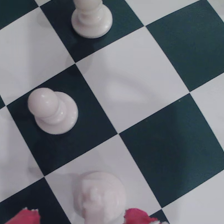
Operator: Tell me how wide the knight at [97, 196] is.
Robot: 2.1 centimetres
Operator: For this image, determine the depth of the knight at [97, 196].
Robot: 13.1 centimetres
